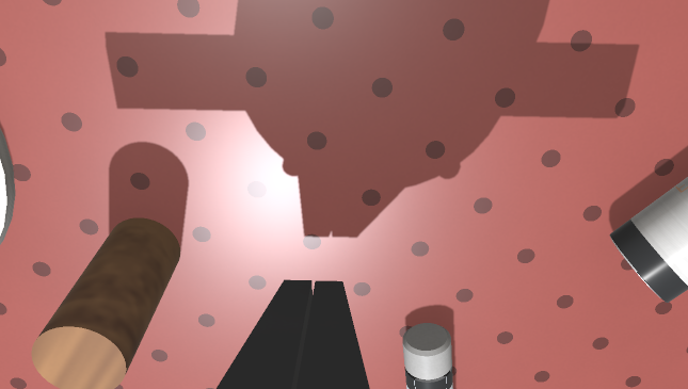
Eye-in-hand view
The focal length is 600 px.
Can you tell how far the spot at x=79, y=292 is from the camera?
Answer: About 127 millimeters.
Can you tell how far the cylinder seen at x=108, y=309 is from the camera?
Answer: About 123 millimeters.
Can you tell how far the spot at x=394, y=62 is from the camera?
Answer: About 134 millimeters.
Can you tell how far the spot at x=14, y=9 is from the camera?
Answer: About 131 millimeters.
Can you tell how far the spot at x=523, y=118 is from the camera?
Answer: About 139 millimeters.
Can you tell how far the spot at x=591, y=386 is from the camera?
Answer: About 178 millimeters.
